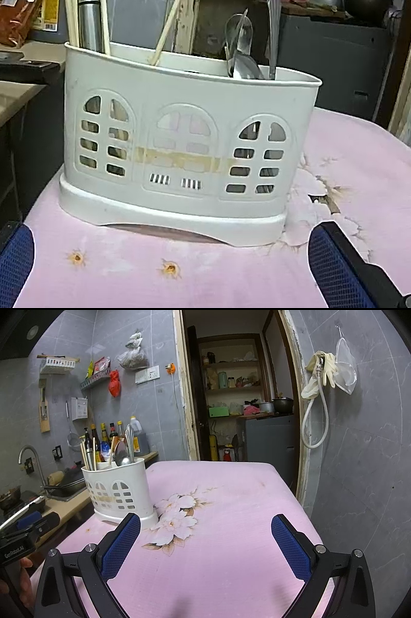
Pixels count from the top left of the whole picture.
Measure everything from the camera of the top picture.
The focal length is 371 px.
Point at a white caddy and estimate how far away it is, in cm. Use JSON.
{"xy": [184, 153], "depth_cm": 24.6}
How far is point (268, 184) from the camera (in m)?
0.259
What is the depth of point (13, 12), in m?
0.754
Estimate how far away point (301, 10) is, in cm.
125.1
